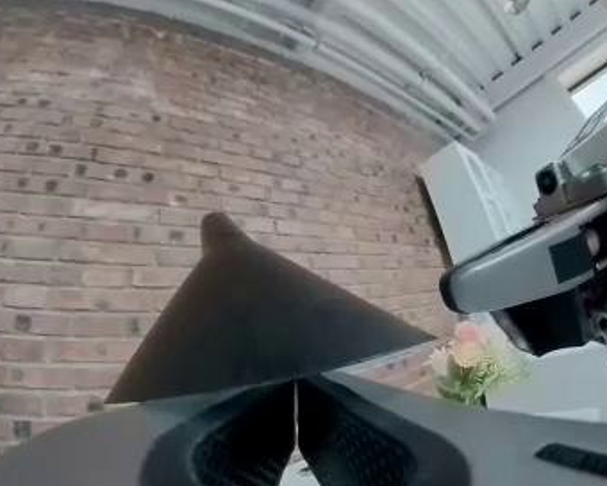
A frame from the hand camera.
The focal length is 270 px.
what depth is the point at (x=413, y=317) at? 1.11m.
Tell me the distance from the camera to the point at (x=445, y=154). 1.39m.
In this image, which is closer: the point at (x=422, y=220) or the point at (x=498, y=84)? The point at (x=422, y=220).
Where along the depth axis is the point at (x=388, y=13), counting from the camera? 1.50m.
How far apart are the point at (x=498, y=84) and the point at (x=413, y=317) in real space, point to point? 2.61m.
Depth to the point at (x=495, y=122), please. 2.23m.
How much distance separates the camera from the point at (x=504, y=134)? 2.17m.
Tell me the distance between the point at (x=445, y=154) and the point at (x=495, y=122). 1.55m.
